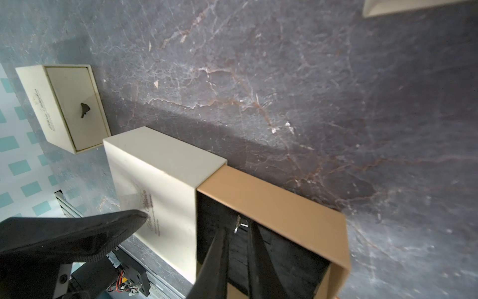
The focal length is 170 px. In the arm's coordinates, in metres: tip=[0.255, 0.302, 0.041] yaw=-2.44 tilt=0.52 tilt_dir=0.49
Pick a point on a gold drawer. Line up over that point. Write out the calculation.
Gold drawer: pixel (271, 204)
Where the gripper would land: (258, 205)
Gap right in the image ≈ 0.015 m
Gap up in the image ≈ 0.020 m
Image right, in the arm's axes = (cos(yaw), sin(yaw)) = (cos(-2.44), sin(-2.44)) = (-0.764, -0.645)
Image up, in the arm's axes = (-sin(yaw), cos(yaw)) = (0.645, -0.764)
Move = gap right × image right + gap up × image up = 0.015 × (-0.764, -0.645) + 0.020 × (0.645, -0.764) = (0.001, -0.025) m
Goal = tip + move = (0.255, 0.302) + (0.001, -0.025) = (0.256, 0.277) m
Distance to move = √(0.001² + (-0.025)²) = 0.025 m
Lined up already (within 0.02 m)? 0.025 ≥ 0.02, so no
